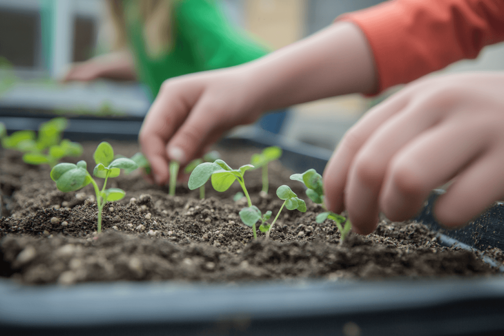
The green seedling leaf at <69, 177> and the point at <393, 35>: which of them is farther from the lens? The point at <393, 35> is further.
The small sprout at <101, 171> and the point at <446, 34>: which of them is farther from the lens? The point at <446, 34> is further.
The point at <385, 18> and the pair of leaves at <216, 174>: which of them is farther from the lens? The point at <385, 18> is further.
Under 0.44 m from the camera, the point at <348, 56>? yes
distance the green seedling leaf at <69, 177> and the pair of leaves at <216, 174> Close to 81 mm.
